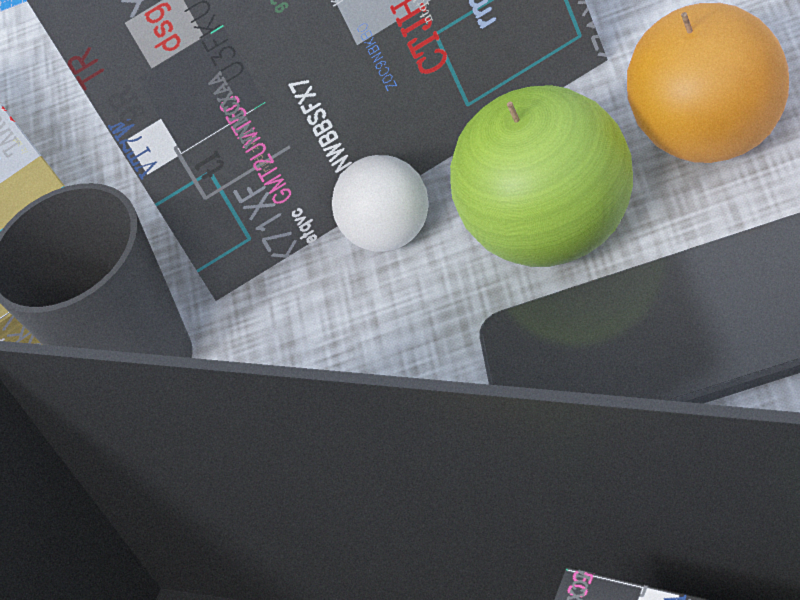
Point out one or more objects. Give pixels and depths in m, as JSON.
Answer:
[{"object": "cup", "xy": [76, 258], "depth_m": 1.048}]

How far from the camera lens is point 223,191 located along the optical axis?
1.036 meters

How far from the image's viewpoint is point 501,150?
974mm

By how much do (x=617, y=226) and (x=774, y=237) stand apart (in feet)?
0.247

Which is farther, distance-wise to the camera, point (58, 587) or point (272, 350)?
point (272, 350)

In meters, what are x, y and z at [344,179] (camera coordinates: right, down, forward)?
(-0.024, -0.053, 1.037)

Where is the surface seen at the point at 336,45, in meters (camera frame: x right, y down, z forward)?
(-0.027, -0.109, 1.013)

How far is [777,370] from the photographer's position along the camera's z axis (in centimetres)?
93.6

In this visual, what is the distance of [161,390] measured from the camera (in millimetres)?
835

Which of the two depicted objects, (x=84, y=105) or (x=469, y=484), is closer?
(x=469, y=484)

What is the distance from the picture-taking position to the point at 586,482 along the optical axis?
2.582ft

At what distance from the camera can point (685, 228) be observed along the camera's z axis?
1.008m

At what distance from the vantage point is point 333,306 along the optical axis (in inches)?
41.27

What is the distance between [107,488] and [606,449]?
236mm

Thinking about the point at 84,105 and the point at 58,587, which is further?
the point at 84,105

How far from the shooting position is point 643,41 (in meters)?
1.004

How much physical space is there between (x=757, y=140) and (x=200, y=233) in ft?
0.810

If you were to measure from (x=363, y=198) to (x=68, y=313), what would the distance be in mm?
139
